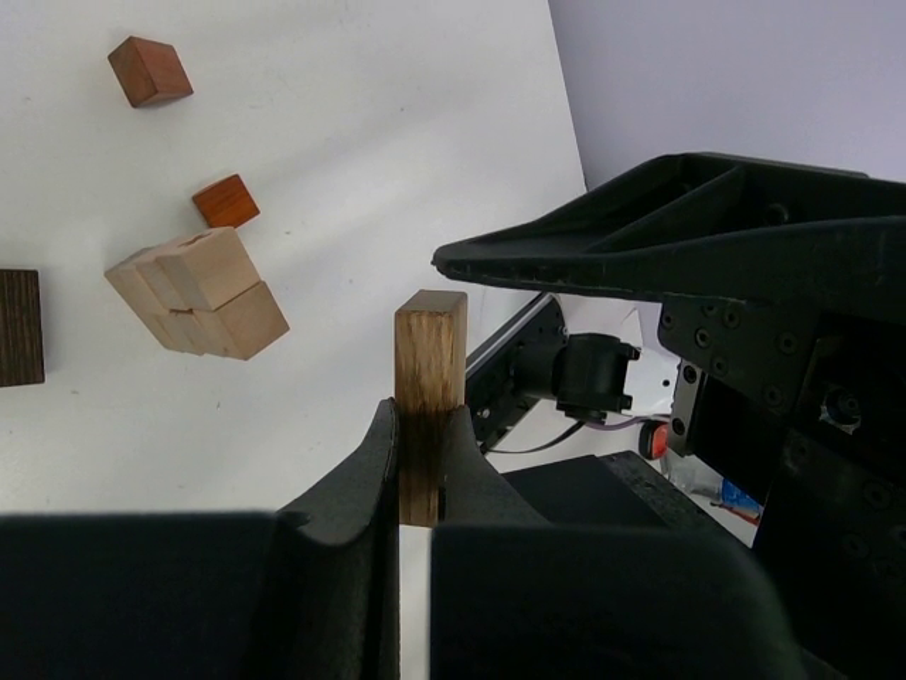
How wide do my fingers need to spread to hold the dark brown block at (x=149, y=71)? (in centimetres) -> That'd be about 3.8 centimetres.
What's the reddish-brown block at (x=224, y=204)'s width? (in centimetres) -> It's about 3.5 centimetres across.
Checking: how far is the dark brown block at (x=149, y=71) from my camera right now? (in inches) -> 12.0 inches.
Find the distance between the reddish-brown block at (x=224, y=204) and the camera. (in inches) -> Looks like 14.3 inches.
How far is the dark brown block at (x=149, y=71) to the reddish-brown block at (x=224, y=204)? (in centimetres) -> approx 8.6 centimetres
